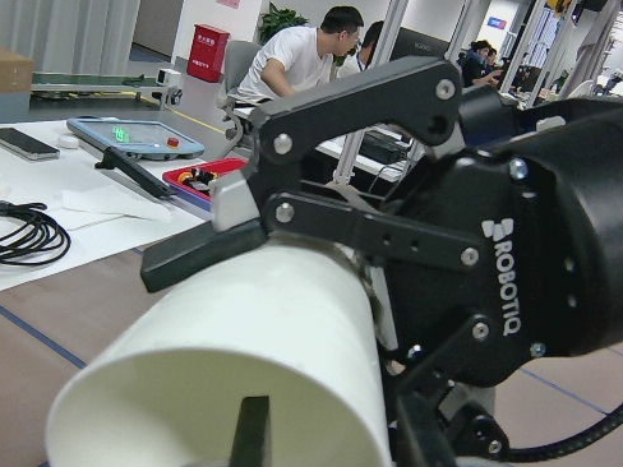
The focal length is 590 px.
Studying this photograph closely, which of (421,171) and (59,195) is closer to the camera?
(421,171)

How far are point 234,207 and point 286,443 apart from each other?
0.069 meters

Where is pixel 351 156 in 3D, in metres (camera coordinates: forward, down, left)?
(1.389, -0.182, -0.094)

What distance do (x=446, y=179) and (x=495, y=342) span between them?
0.058 m

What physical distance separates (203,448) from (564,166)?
136 millimetres

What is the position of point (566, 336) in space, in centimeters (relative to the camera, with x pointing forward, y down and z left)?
(18.6, 3.2, -7.9)

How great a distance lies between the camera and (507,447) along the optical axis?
8.15 inches

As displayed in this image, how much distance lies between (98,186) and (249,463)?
1170 mm

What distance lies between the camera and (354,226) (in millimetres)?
168

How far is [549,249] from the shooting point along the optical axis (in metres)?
0.182

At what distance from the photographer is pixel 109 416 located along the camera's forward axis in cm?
15.7

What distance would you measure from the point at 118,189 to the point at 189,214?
160 mm

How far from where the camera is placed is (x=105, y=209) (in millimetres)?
1117

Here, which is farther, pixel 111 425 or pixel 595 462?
pixel 595 462

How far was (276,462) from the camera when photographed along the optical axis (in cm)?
17.4

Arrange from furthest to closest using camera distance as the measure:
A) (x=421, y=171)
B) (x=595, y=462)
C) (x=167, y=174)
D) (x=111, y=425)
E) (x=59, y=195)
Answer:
(x=167, y=174) > (x=59, y=195) > (x=595, y=462) > (x=421, y=171) > (x=111, y=425)

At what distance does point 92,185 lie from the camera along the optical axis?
1.202 meters

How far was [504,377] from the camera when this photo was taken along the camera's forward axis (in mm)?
199

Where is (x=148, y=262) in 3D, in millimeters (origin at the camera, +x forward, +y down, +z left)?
(166, 8, 46)

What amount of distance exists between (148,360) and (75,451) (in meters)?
0.029

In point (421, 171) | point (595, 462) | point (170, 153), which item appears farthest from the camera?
point (170, 153)

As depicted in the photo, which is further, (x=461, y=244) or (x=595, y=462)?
(x=595, y=462)

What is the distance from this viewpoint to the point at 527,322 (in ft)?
0.640
